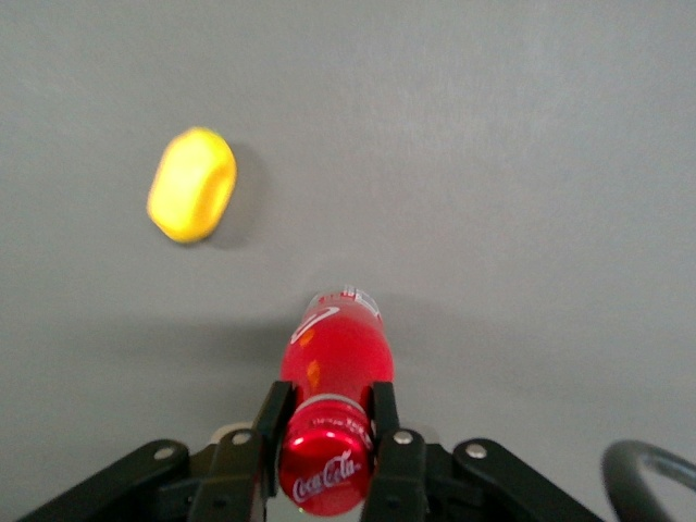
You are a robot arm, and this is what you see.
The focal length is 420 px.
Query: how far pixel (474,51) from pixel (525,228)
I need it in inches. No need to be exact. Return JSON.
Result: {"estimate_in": 6}
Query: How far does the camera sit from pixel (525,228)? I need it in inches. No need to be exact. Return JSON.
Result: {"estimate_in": 13}
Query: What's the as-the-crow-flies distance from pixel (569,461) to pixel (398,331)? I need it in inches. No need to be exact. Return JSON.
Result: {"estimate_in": 8}
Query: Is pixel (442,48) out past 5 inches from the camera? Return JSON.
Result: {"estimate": true}
